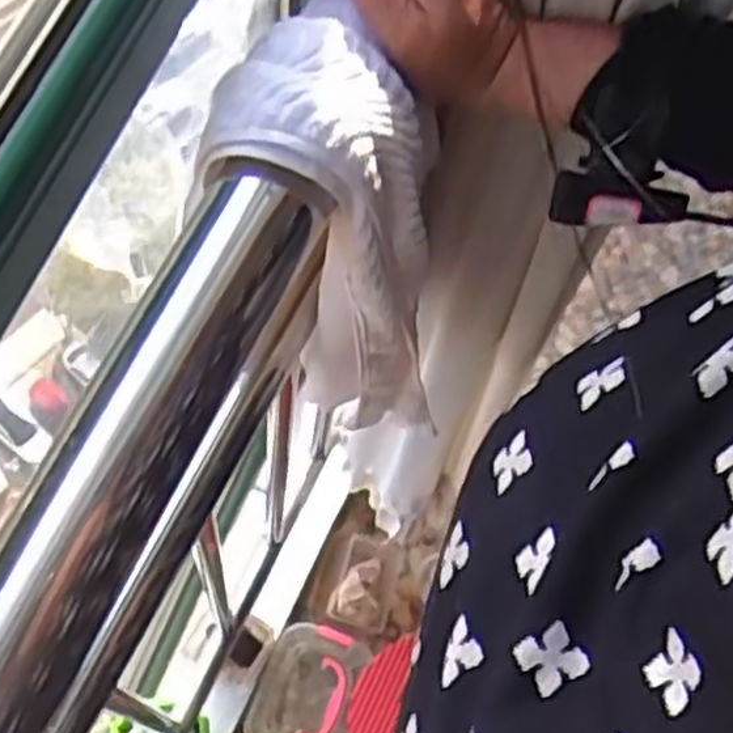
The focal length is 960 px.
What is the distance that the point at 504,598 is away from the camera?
1.085 feet

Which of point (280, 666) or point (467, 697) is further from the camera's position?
point (280, 666)

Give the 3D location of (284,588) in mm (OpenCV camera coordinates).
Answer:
(-140, 381, 1624)

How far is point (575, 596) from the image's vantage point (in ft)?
1.002

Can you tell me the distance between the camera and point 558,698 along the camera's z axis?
29.8 centimetres

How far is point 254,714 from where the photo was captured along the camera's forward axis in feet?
4.181

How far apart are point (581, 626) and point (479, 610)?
46 mm

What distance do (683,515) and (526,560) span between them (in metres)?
0.064

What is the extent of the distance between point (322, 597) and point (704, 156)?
3.357 ft

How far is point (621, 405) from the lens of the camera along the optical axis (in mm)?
329

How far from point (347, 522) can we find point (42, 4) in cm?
106.9

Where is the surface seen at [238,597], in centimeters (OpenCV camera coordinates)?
(-16.9, 30.7, 125.1)

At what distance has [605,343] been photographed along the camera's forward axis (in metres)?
0.366

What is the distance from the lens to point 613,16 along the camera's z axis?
0.532 m

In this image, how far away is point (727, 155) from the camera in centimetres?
52.3

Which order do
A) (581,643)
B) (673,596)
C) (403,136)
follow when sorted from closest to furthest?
(673,596) < (581,643) < (403,136)

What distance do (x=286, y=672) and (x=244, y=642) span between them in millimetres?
117

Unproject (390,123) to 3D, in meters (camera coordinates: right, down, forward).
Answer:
(0.011, -0.118, 0.486)

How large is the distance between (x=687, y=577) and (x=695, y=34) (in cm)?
34.2

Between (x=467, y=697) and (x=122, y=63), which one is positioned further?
(x=122, y=63)

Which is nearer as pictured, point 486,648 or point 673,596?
point 673,596

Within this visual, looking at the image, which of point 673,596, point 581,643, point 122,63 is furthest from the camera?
point 122,63

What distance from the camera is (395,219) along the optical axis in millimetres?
518
